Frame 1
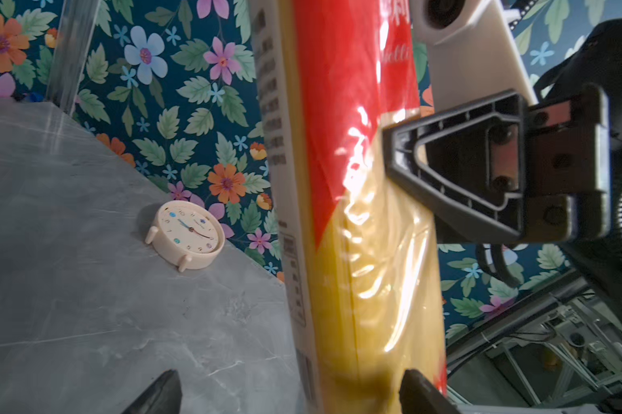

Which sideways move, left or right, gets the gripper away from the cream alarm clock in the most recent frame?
right
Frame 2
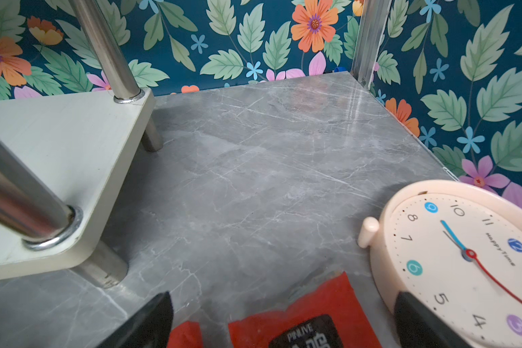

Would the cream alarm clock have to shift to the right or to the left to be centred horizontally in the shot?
left
